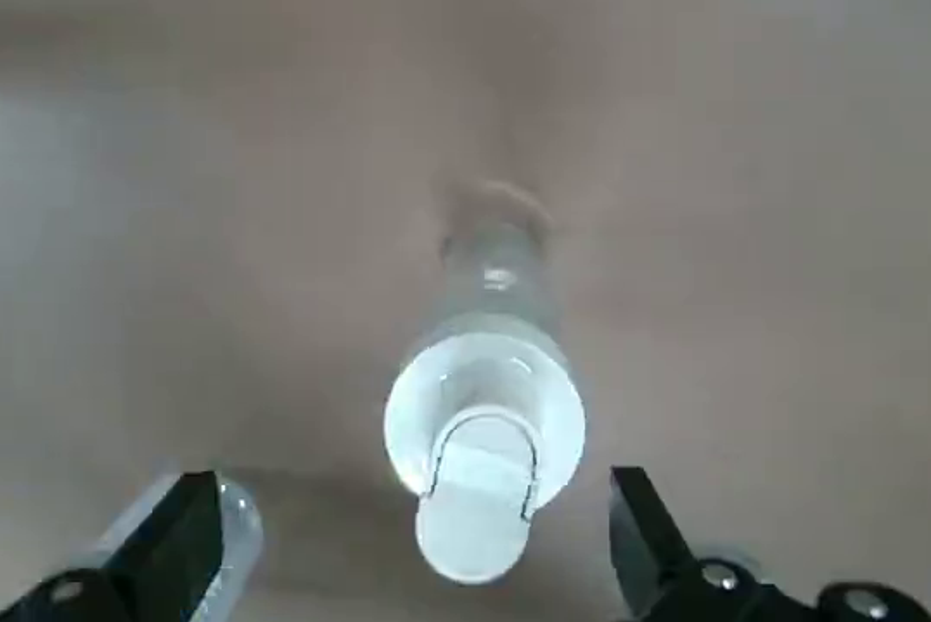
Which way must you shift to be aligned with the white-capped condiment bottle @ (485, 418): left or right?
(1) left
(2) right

2

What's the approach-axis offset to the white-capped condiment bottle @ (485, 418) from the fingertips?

1.4 centimetres

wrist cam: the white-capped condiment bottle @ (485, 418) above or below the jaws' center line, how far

up 0.8 centimetres

